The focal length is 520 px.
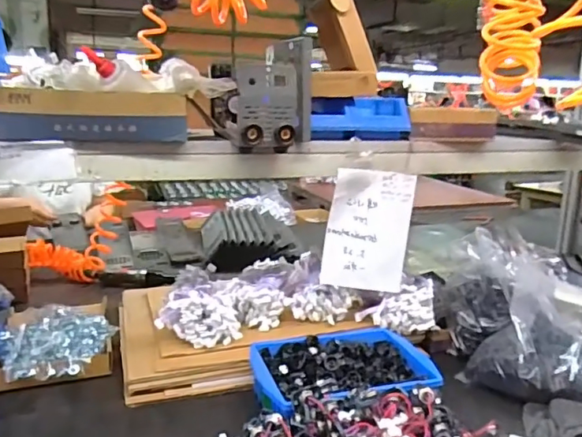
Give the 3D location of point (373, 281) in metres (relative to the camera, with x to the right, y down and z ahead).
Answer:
(0.149, 0.115, 0.938)

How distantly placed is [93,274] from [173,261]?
23.0cm

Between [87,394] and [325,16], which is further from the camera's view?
[325,16]

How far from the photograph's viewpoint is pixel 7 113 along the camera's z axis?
702 millimetres

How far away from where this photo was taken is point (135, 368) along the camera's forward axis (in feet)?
2.66

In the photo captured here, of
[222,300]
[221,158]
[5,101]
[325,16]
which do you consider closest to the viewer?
[5,101]

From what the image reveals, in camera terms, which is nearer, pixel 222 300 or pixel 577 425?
pixel 577 425

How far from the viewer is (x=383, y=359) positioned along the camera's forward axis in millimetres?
795

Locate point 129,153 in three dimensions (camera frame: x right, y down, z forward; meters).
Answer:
(-0.234, -0.095, 0.754)

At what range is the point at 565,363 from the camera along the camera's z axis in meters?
0.78

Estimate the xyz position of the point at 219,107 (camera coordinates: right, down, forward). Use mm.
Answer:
(-127, -197, 923)

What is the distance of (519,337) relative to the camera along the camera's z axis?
0.81 meters

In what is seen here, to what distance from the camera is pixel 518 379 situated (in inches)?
31.24

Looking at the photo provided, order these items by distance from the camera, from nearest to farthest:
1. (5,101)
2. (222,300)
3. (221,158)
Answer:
1. (5,101)
2. (221,158)
3. (222,300)

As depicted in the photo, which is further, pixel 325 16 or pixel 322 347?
pixel 325 16

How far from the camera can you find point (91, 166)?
2.452 ft

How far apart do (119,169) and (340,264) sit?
1.338 feet

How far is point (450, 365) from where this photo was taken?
3.114ft

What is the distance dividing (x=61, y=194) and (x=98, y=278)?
66.7 centimetres

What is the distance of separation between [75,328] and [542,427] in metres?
0.74

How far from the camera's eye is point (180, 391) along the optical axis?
79.0cm

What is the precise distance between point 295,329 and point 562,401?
437 mm

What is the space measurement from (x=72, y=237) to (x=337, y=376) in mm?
1186
